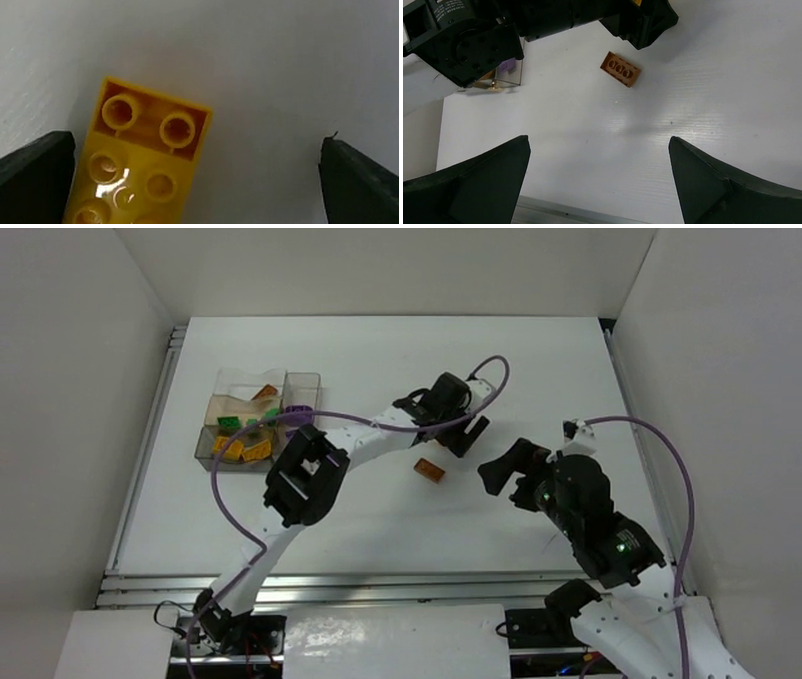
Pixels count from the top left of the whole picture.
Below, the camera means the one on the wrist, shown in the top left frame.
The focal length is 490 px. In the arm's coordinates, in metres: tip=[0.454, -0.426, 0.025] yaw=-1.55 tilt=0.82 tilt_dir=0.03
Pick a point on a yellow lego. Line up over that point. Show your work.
Yellow lego: pixel (133, 193)
Going straight down, the gripper lands at: (193, 147)
Offset right in the picture ≈ -0.015 m
Offset up in the picture ≈ -0.011 m
Picture right, in the arm's axes = (cos(yaw), sin(yaw)) = (cos(-1.55), sin(-1.55)) = (0.021, -1.000)
Picture up, in the arm's axes = (-sin(yaw), cos(yaw)) = (1.000, 0.021)
Move = offset right × picture right + offset up × picture up = -0.015 × (0.021, -1.000) + (-0.011) × (1.000, 0.021) = (-0.011, 0.015) m
Target = tip + move = (0.454, -0.426) + (-0.011, 0.015) = (0.443, -0.411) m
Length of the move = √((-0.011)² + 0.015²) = 0.019 m
Lined up to begin with (within 0.02 m)? 0.019 < 0.02, so yes
